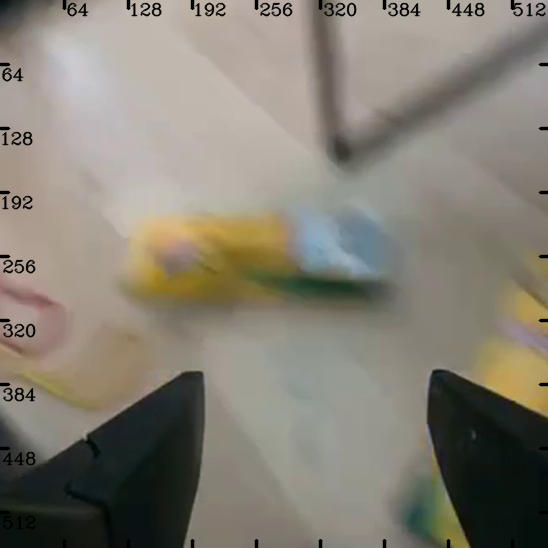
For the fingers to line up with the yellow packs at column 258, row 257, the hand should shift 1.2 cm left.
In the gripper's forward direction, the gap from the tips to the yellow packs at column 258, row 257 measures 8.9 cm.
